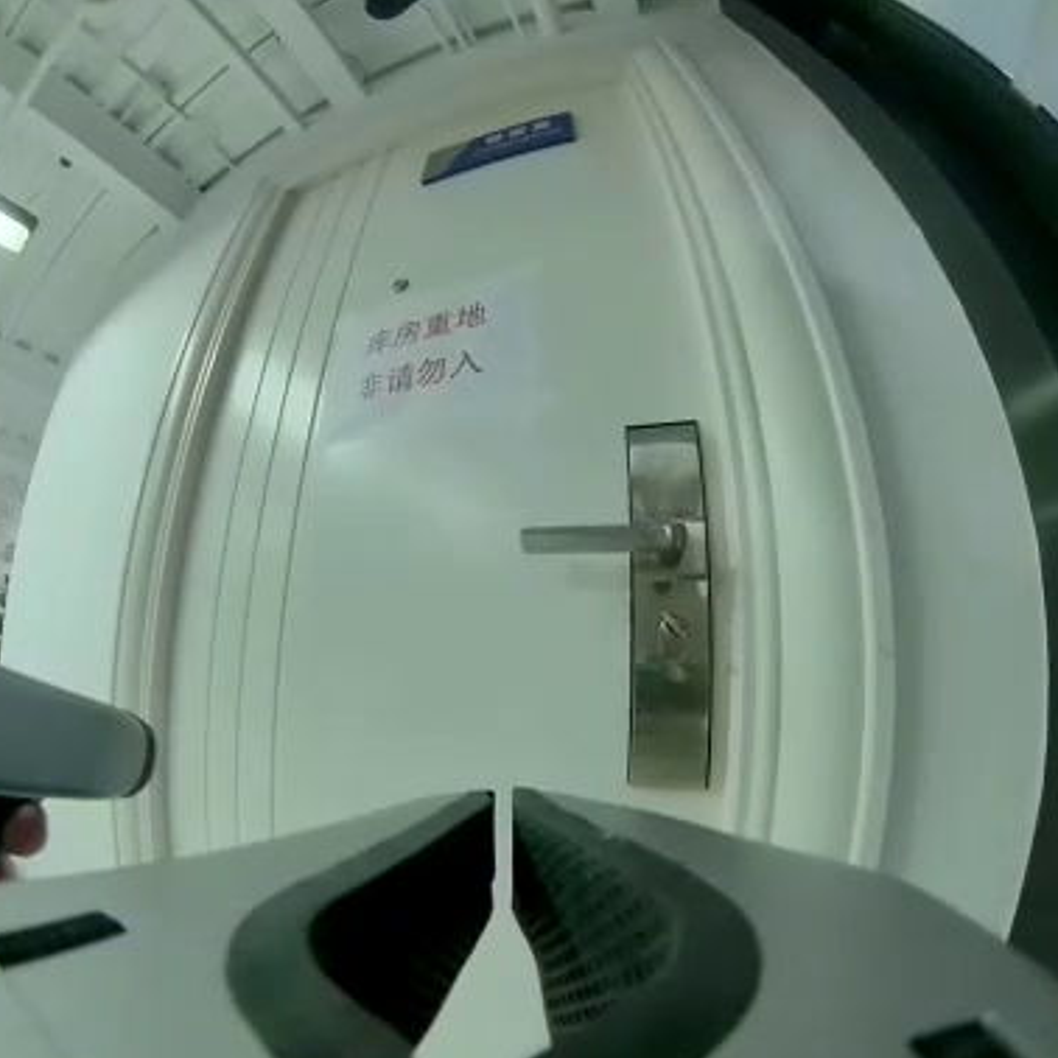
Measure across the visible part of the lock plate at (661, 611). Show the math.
Physical size ≈ 6.8 cm
Edges: (631, 605), (709, 605)
Size in pixels = 709 - 631 = 78 px
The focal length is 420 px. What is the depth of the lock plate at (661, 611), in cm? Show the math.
Distance from the camera = focal length · physical size / size in pixels = 420 · 6.8 / 78 = 36.6 cm
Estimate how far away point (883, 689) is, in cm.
24.2
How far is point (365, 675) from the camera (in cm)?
46.3
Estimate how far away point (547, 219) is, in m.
0.474
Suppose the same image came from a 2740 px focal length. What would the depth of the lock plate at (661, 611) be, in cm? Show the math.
Distance from the camera = focal length · physical size / size in pixels = 2740 · 6.8 / 78 = 238.9 cm
